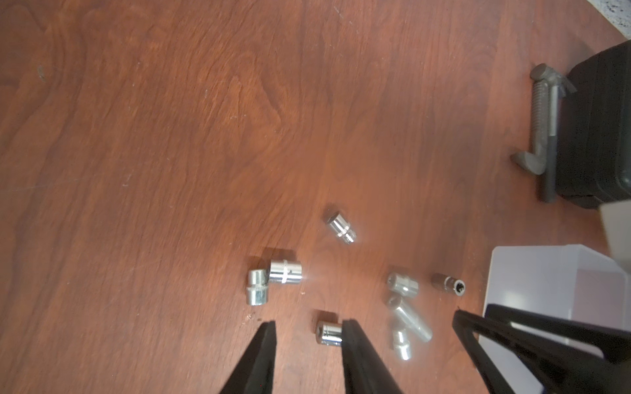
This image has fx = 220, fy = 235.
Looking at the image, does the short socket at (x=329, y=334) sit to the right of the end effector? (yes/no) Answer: Yes.
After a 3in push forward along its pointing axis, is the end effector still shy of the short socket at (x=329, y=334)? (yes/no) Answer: No.
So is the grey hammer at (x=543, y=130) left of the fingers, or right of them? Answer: Right.
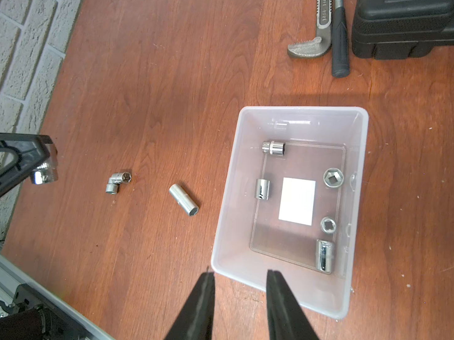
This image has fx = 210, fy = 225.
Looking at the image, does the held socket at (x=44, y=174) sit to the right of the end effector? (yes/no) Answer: No.
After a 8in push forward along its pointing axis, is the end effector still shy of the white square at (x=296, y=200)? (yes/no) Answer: No.
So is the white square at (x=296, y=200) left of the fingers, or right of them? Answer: Right.
